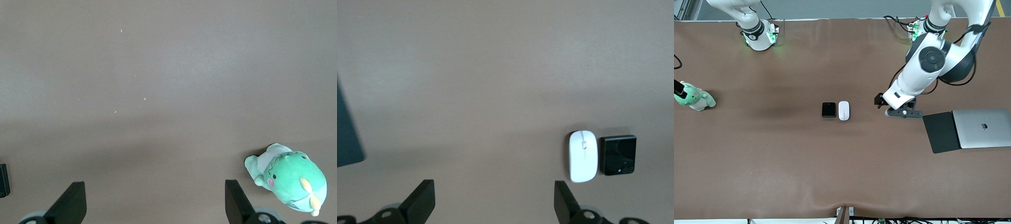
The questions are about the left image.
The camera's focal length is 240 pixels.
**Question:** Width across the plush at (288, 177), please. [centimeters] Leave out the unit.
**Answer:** 9.8

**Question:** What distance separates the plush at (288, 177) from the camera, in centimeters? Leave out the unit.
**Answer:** 43.2

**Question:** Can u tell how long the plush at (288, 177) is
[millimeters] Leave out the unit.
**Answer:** 152

